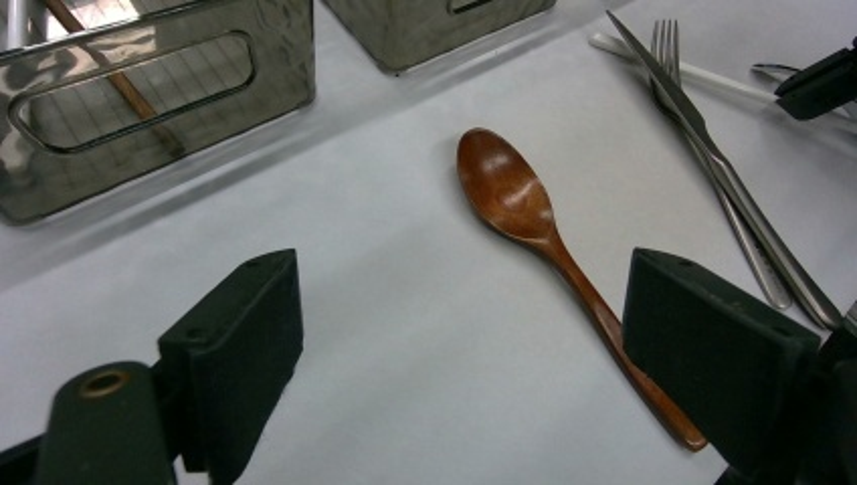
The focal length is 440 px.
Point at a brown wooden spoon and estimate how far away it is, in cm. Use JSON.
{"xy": [516, 203], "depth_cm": 22.0}
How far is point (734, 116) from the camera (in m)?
0.301
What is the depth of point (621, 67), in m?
0.300
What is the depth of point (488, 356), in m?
0.200
